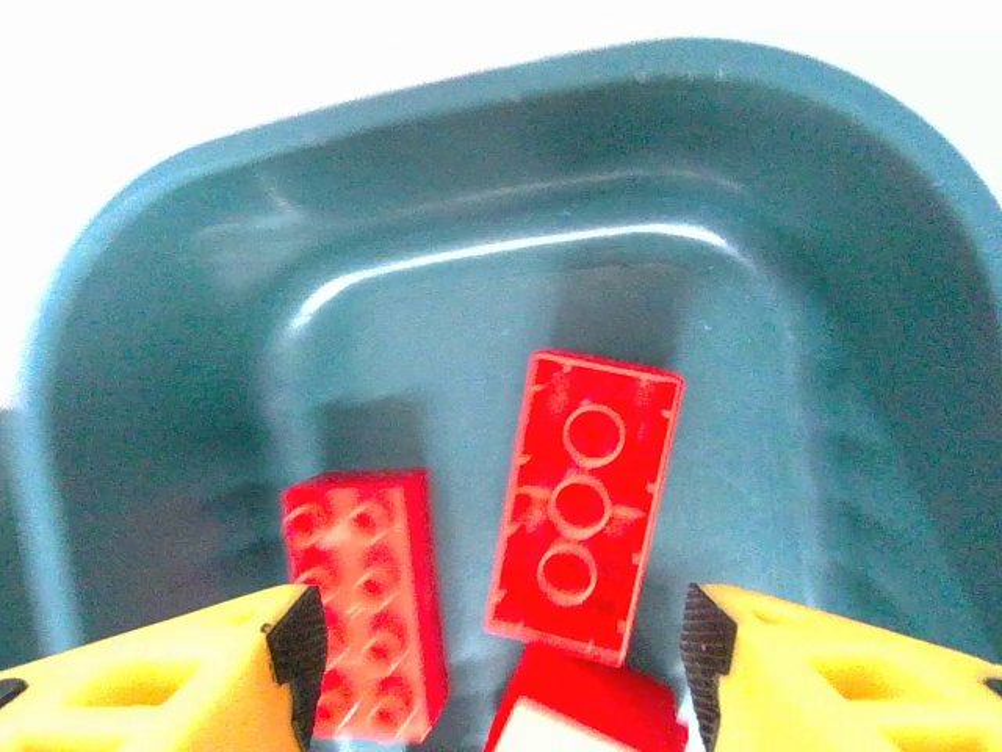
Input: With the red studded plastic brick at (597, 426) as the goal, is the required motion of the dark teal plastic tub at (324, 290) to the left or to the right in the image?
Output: Right
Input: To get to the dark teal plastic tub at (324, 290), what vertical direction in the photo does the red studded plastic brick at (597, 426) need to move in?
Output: Up
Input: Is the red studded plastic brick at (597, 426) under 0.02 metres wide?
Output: Nope
